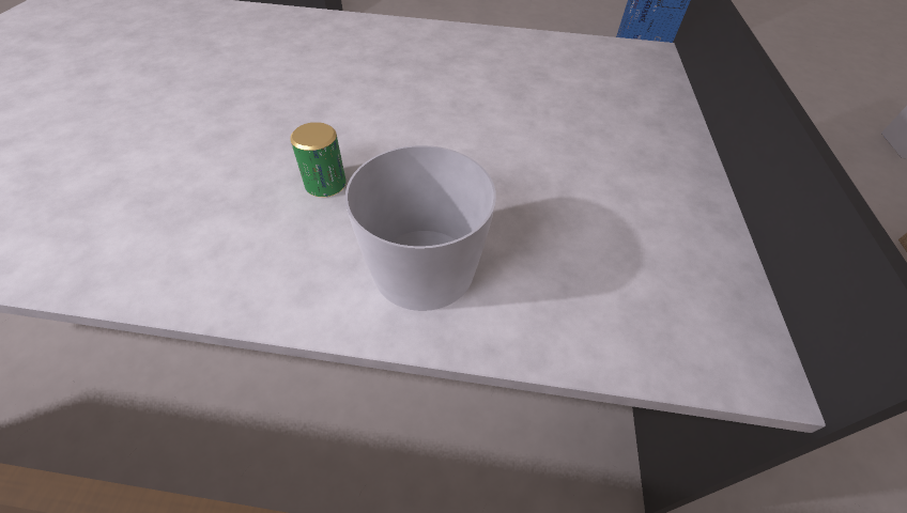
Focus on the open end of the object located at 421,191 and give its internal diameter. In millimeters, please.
~186 millimeters
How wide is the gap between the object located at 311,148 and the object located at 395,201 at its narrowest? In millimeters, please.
~135 millimeters
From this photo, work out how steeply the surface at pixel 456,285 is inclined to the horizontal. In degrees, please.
~83 degrees
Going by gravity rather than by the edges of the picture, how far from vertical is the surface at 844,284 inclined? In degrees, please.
~0 degrees
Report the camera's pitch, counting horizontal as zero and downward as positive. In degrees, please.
~51 degrees
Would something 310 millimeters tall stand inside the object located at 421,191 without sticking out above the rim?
no
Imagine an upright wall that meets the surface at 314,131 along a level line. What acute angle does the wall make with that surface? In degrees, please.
~90 degrees
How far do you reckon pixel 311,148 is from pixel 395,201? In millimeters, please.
~162 millimeters
